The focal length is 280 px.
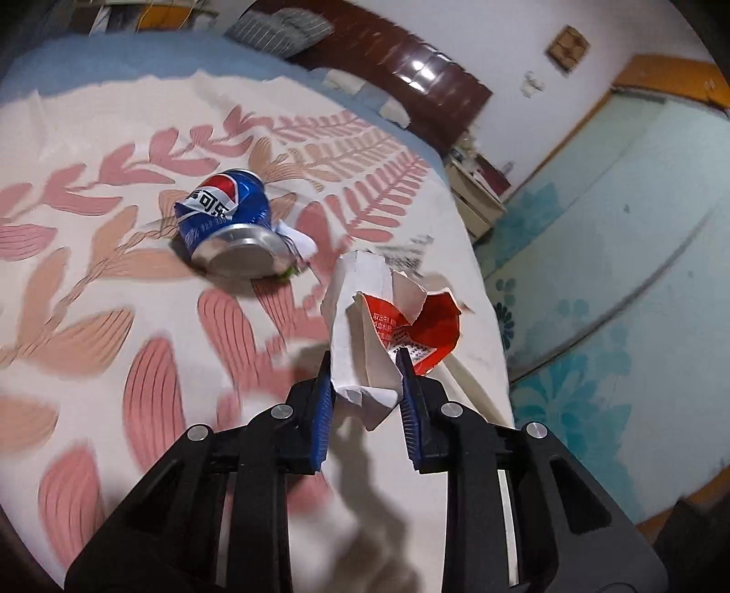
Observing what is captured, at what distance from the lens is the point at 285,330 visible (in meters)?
0.176

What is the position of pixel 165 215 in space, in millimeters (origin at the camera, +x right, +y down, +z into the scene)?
(-165, -64, 184)

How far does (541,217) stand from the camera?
1388 mm

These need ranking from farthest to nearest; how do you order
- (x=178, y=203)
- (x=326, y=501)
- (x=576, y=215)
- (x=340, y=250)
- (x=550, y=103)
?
(x=550, y=103) > (x=576, y=215) > (x=340, y=250) > (x=178, y=203) > (x=326, y=501)

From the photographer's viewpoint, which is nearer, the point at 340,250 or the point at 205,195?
the point at 205,195

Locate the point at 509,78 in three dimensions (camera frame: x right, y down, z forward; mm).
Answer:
(1012, -1497, 1331)

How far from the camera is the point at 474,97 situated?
4.683 ft

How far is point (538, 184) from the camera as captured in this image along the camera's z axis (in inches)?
62.75

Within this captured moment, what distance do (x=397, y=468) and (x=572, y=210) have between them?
1.594 meters

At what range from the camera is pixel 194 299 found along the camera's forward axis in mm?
133

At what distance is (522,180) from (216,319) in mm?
2250

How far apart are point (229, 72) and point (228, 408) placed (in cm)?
91.6

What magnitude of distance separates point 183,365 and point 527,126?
2.261 m

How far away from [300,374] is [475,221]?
1.797m

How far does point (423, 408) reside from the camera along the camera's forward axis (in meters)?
0.081

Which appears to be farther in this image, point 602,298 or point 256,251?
point 602,298

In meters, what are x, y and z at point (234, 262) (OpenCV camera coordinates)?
(-0.081, -0.019, 0.161)

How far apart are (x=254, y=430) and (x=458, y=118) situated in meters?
1.971

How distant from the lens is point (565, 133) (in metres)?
1.456

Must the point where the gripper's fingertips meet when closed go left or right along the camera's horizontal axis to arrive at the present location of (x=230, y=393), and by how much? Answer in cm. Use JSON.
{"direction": "left", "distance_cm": 5.8}

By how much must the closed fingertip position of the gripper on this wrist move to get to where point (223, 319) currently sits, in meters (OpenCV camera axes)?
(-0.077, -0.020, 0.008)

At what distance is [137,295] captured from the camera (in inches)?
4.44

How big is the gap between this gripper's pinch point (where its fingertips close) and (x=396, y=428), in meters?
0.059

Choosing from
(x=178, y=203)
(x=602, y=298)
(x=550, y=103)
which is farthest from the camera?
(x=550, y=103)

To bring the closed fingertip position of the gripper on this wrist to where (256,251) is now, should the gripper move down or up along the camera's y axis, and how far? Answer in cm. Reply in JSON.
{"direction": "up", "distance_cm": 6.0}

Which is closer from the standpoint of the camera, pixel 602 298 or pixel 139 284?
pixel 139 284

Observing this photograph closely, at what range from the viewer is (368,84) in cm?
132.5
